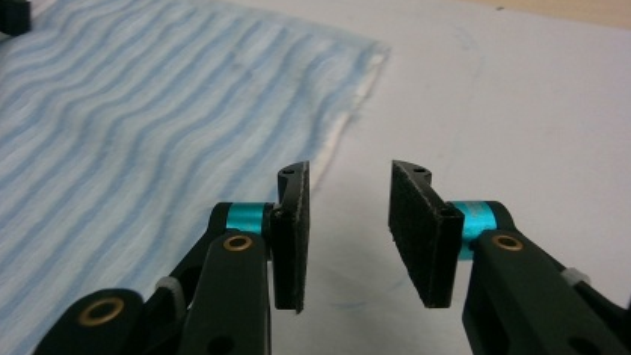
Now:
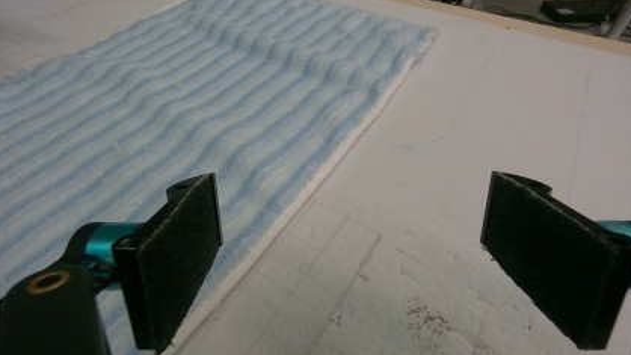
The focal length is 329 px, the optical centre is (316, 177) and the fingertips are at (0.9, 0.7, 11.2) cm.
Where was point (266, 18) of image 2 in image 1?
[129, 51]
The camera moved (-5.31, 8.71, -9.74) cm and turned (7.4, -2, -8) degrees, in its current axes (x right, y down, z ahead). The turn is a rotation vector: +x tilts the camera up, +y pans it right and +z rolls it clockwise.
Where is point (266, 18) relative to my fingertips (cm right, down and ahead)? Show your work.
Match in image 1: (129, 51)
Lens distortion: small
With the camera's turn undone = (129, 51) rotated by (-7.4, 2, 8) degrees = (167, 77)
Shift in x = 167 - 266 = -99 px
Pixels from centre = 167 - 316 = -149 px
Depth = (focal length * move right - pixels from centre * move ahead) / shift = (329 * (-5.31) - (-149) * (-9.74)) / (-99) = (-1746.99 - 1451.26) / (-99) = -3198.25 / (-99) = 32.3 cm
Right of the camera = (x - centre x) * depth / focal length = (266 - 316) * 32.3 / 329 = -4.9 cm
Down from the camera = (y - centre y) * depth / focal length = (18 - 177) * 32.3 / 329 = -15.6 cm
From the fingertips = (right, down, depth) - fingertips = (-4.9, -15.6, 32.3) - (0.9, 0.7, 11.2) = (-5.8, -16.3, 21.1) cm
Between the fingers? no
